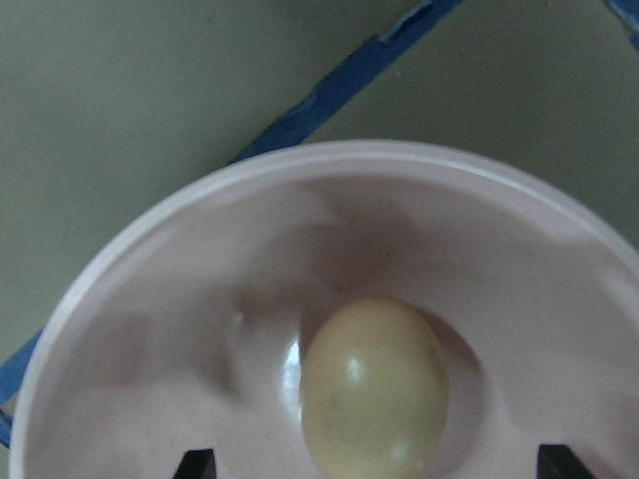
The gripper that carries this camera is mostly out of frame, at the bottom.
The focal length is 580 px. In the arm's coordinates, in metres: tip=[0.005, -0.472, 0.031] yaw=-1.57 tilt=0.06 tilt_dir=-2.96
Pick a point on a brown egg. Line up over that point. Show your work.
Brown egg: at (375, 396)
Going straight down, the gripper lands at: (372, 467)
Error right in the picture ≈ -0.001 m
Error up in the picture ≈ 0.024 m
Picture right, in the arm's axes = (cos(yaw), sin(yaw)) = (cos(-1.57), sin(-1.57)) = (0.001, -1.000)
Picture up, in the arm's axes = (-sin(yaw), cos(yaw)) = (1.000, 0.001)
Move = error right × picture right + error up × picture up = -0.001 × (0.001, -1.000) + 0.024 × (1.000, 0.001) = (0.024, 0.001) m
New position = tip + move = (0.005, -0.472) + (0.024, 0.001) = (0.029, -0.471) m
Length of the move = √(0.024² + 0.001²) = 0.024 m
Already lined up (within 0.02 m)? 0.024 ≥ 0.02, so no
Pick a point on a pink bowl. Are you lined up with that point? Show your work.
Pink bowl: at (174, 271)
Going straight down, the gripper lands at: (372, 467)
Error right in the picture ≈ -0.049 m
Error up in the picture ≈ 0.059 m
Picture right, in the arm's axes = (cos(yaw), sin(yaw)) = (cos(-1.57), sin(-1.57)) = (0.001, -1.000)
Picture up, in the arm's axes = (-sin(yaw), cos(yaw)) = (1.000, 0.001)
Move = error right × picture right + error up × picture up = -0.049 × (0.001, -1.000) + 0.059 × (1.000, 0.001) = (0.059, 0.049) m
New position = tip + move = (0.005, -0.472) + (0.059, 0.049) = (0.064, -0.423) m
Length of the move = √(0.059² + 0.049²) = 0.077 m
Lined up (within 0.02 m)? 0.077 ≥ 0.02, so no
